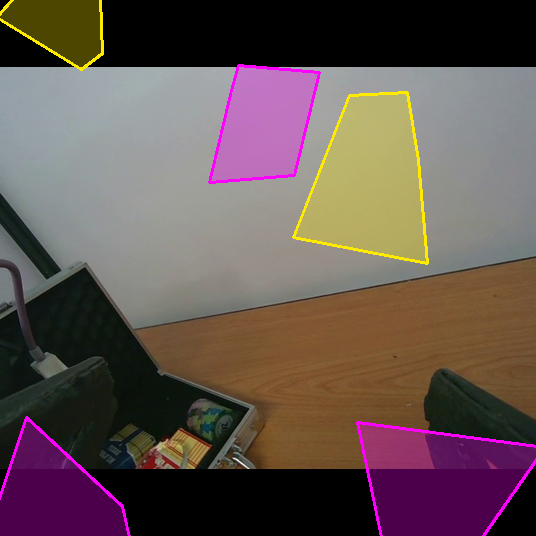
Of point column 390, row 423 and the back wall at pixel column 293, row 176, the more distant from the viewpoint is the back wall at pixel column 293, row 176.
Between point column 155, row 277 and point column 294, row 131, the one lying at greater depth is point column 155, row 277.
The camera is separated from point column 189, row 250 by 25 inches.
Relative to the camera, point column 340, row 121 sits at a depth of 17 inches.
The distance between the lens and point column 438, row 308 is 17 inches.
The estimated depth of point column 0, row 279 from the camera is 27 inches.
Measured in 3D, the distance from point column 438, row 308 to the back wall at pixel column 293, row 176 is 11 inches.
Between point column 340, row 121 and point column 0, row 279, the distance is 30 inches.
